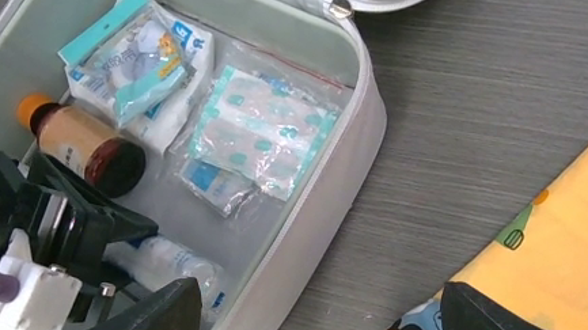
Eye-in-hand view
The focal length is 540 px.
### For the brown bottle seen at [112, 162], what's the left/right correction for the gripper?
Left by 14.4cm.

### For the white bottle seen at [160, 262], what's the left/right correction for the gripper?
Left by 9.7cm.

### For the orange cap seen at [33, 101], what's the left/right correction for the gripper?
Left by 21.4cm.

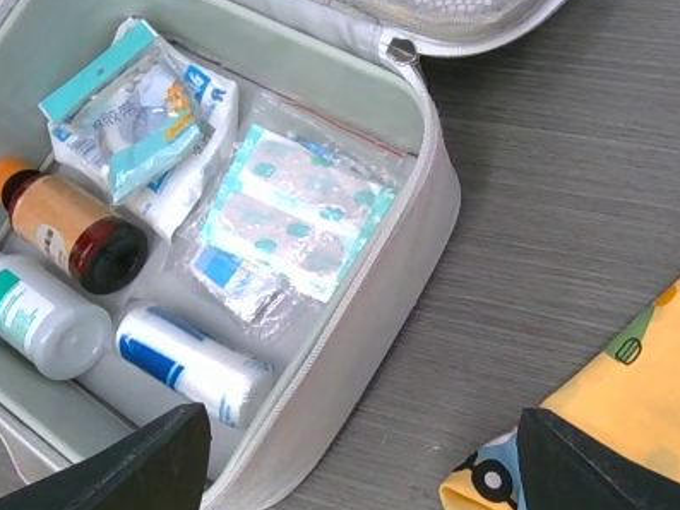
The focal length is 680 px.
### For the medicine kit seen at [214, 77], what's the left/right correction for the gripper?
Left by 8.6cm.

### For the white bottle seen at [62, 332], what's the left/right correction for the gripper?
Left by 15.7cm.

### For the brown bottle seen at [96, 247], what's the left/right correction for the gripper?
Left by 14.1cm.

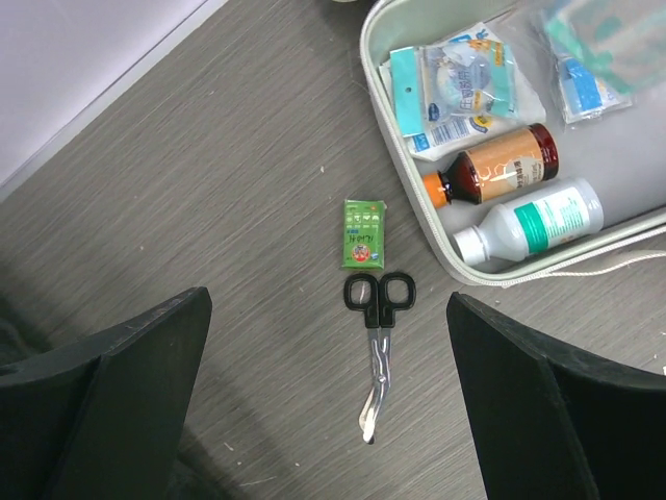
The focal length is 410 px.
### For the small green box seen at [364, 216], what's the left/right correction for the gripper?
Right by 2.8cm.

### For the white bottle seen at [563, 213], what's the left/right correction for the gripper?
Right by 16.3cm.

